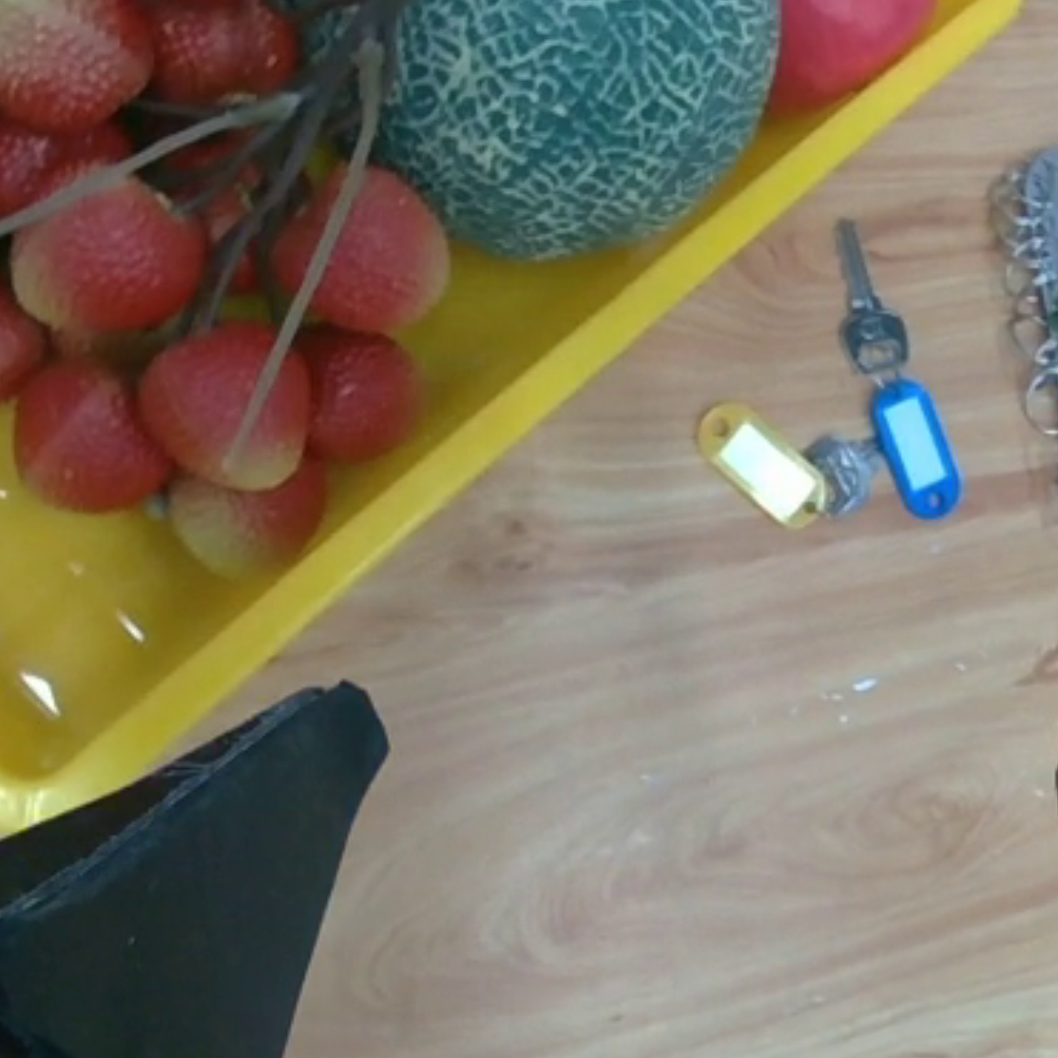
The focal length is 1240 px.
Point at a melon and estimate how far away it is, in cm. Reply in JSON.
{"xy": [594, 18], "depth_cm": 26.2}
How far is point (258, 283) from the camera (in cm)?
29.3
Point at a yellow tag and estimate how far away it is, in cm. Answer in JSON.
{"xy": [754, 457], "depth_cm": 39.2}
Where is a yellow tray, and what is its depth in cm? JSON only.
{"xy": [21, 637], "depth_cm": 30.6}
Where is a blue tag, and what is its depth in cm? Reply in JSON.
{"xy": [913, 443], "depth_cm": 41.6}
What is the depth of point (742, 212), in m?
0.33
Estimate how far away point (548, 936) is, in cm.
35.5
